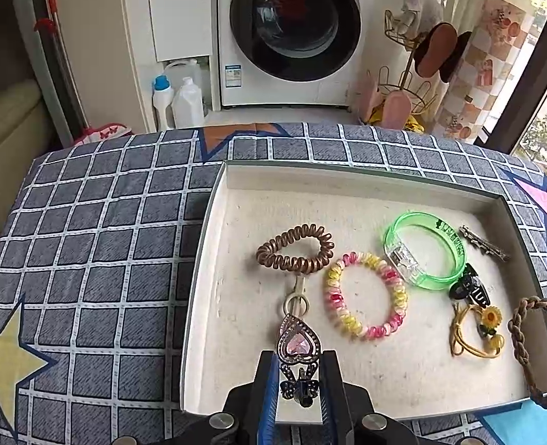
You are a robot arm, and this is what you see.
the spot at x=155, y=202 camera depth (inches): 11.6
the shallow tray at x=214, y=215 z distance from camera (inches): 10.1
the washing machine at x=296, y=19 range from camera (inches): 38.7
the heart-shaped pink-stone hair clip at x=299, y=349 observed depth (inches): 4.8
the grey checked cloth at x=100, y=256 z-depth (inches): 10.0
